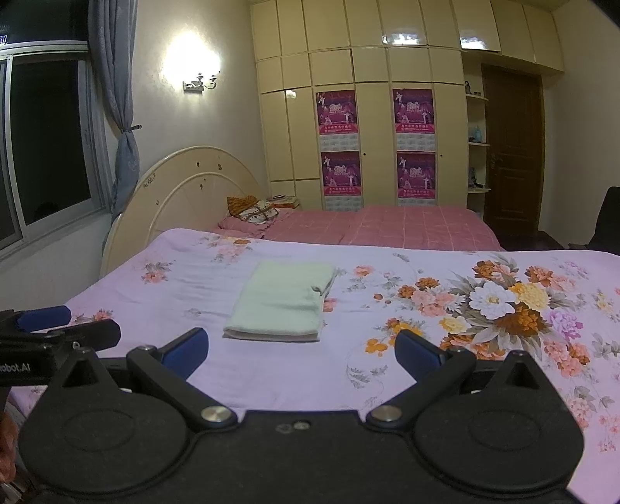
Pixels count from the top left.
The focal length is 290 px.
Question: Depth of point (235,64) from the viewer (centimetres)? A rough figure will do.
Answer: Estimated at 221 centimetres.

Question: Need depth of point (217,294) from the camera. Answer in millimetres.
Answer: The camera is 730 millimetres from point (217,294).

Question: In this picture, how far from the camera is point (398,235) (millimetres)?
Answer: 1768 millimetres.

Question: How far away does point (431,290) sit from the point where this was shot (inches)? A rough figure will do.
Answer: Roughly 25 inches from the viewpoint.

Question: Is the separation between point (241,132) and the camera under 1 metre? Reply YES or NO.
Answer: NO

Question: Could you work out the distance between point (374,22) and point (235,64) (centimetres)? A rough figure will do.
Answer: Just about 147 centimetres.

